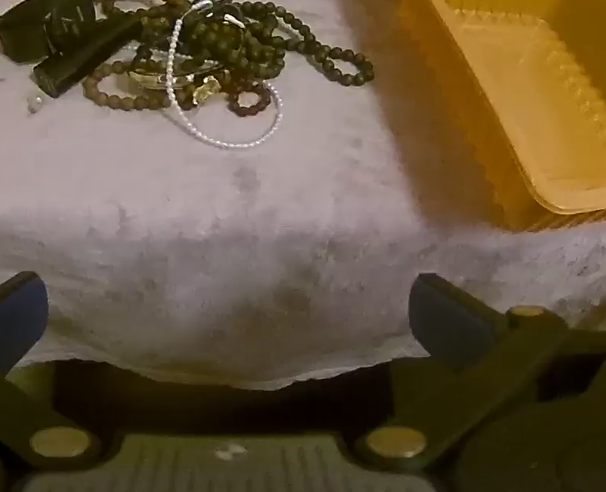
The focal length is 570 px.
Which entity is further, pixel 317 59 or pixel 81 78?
pixel 317 59

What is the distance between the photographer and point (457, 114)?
0.36 meters

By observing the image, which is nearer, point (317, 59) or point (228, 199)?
point (228, 199)

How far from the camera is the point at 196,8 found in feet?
1.03

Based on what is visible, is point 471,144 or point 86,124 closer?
point 86,124

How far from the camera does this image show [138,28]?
34.3 centimetres

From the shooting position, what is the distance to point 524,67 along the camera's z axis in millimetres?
415

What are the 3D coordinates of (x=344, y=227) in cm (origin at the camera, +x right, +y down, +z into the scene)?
(2.1, -0.9, 30.0)

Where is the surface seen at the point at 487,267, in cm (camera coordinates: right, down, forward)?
(11.2, 1.6, 33.7)

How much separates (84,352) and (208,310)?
0.09 metres

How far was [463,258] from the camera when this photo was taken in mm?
327

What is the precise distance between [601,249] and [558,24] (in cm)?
22.2

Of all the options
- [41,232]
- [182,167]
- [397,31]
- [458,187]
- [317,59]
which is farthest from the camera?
[397,31]

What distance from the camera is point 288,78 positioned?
1.162 feet

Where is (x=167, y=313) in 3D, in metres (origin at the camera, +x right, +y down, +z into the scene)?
(-0.075, 0.039, 0.317)

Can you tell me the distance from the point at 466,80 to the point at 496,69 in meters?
0.09

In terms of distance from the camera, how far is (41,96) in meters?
0.31

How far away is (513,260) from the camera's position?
0.34m

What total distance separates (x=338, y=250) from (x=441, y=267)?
67mm

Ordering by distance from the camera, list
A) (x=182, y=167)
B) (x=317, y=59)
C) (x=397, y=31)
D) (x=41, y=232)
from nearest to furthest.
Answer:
1. (x=41, y=232)
2. (x=182, y=167)
3. (x=317, y=59)
4. (x=397, y=31)

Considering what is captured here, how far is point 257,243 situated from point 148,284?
64 mm

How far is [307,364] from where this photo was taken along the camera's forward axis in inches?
14.57

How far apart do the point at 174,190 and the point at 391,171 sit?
0.12 m
